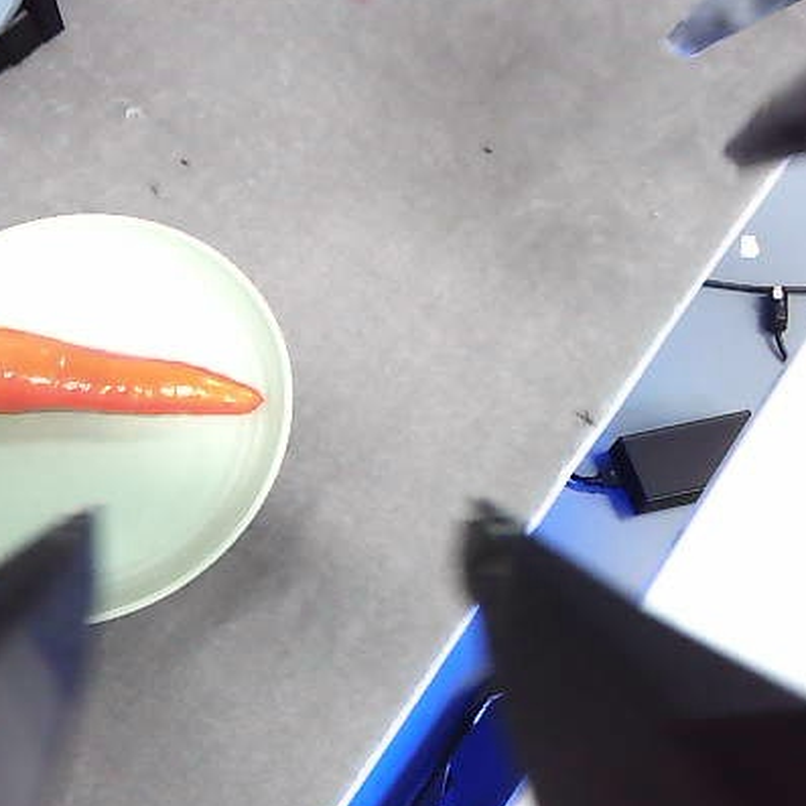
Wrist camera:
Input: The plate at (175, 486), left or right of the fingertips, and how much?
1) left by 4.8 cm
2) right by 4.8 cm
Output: 1) left by 4.8 cm
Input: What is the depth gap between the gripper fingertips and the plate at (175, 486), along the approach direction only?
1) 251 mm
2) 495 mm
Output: 1) 251 mm
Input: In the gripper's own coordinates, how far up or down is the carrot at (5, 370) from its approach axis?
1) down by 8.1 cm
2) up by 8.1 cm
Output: 1) down by 8.1 cm
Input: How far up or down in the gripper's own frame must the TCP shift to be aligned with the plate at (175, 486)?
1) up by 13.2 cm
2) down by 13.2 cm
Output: 2) down by 13.2 cm
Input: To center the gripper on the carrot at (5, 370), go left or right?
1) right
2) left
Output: 2) left
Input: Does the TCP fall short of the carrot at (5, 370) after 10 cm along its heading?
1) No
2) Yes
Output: 2) Yes
